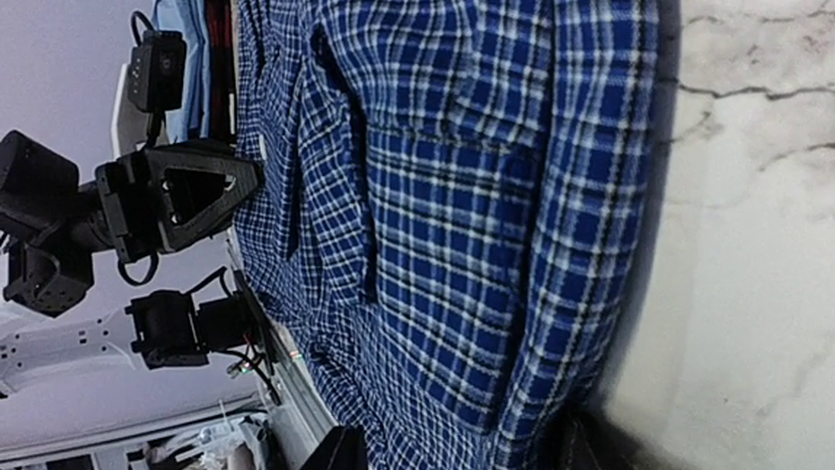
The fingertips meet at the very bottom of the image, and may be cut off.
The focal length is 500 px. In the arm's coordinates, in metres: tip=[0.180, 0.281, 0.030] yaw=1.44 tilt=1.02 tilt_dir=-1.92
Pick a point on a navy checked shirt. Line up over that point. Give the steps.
Navy checked shirt: pixel (451, 26)
Going straight down, the gripper lands at: (473, 442)
Error right in the picture ≈ -0.013 m
Error up in the picture ≈ 0.080 m
Picture right, in the arm's axes = (cos(yaw), sin(yaw)) = (cos(1.44), sin(1.44)) = (0.130, 0.991)
Picture up, in the arm's axes = (-sin(yaw), cos(yaw)) = (-0.991, 0.130)
Move = error right * picture right + error up * picture up = -0.013 * (0.130, 0.991) + 0.080 * (-0.991, 0.130) = (-0.081, -0.002) m
Target = tip + move = (0.180, 0.281) + (-0.081, -0.002) = (0.099, 0.279) m
Length of the move = sqrt((-0.081)^2 + (-0.002)^2) = 0.081 m
Lined up before the move (within 0.02 m)? 0.081 >= 0.02, so no
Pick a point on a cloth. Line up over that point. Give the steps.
Cloth: pixel (179, 9)
Going straight down, the gripper lands at: (473, 442)
Error right in the picture ≈ -0.411 m
Error up in the picture ≈ 0.136 m
Picture right, in the arm's axes = (cos(yaw), sin(yaw)) = (cos(1.44), sin(1.44)) = (0.130, 0.991)
Picture up, in the arm's axes = (-sin(yaw), cos(yaw)) = (-0.991, 0.130)
Move = error right * picture right + error up * picture up = -0.411 * (0.130, 0.991) + 0.136 * (-0.991, 0.130) = (-0.188, -0.390) m
Target = tip + move = (0.180, 0.281) + (-0.188, -0.390) = (-0.008, -0.109) m
Length of the move = sqrt((-0.188)^2 + (-0.390)^2) = 0.433 m
Lined up before the move (within 0.02 m)? 0.433 >= 0.02, so no
